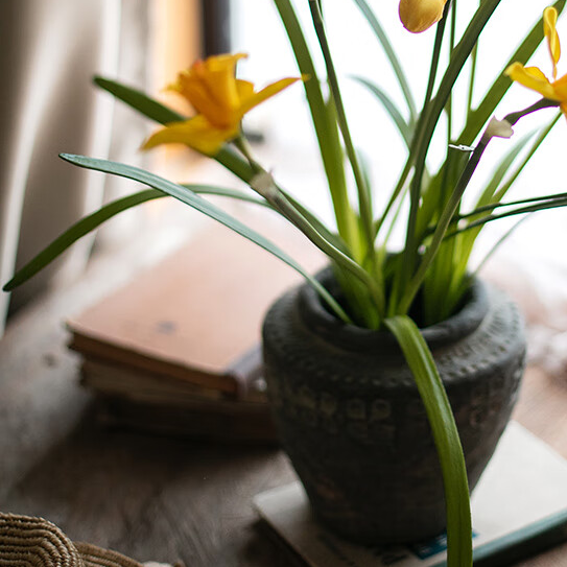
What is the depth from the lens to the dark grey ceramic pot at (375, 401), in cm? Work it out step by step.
Edges: (478, 281), (339, 535)
Actual size across the view ~ 23.3 cm
Apparent size = sqrt((478 - 339)**2 + (535 - 281)**2) = 290 px
Focal length ~ 1000 px
Distance = focal length * actual size / apparent size = 1000 * 23.3 / 290 = 80.3 cm
